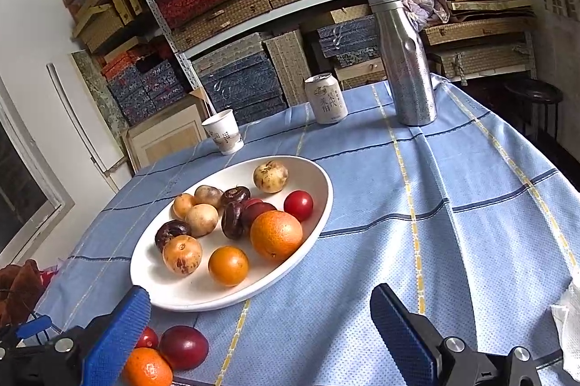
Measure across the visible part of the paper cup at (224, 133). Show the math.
Actual size ≈ 5.8 cm
Edge pixels: (212, 139), (237, 127)
Size in the image = √((237 − 212)² + (139 − 127)²) = 28 px
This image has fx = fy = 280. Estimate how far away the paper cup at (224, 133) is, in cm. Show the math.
Distance from the camera = focal length × actual size ÷ size in the image = 280 × 5.8 ÷ 28 = 58.0 cm
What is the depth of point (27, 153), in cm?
108.4
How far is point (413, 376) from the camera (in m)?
0.07
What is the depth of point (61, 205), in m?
1.27
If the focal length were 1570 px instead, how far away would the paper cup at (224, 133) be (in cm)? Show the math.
Distance from the camera = focal length × actual size ÷ size in the image = 1570 × 5.8 ÷ 28 = 325.2 cm
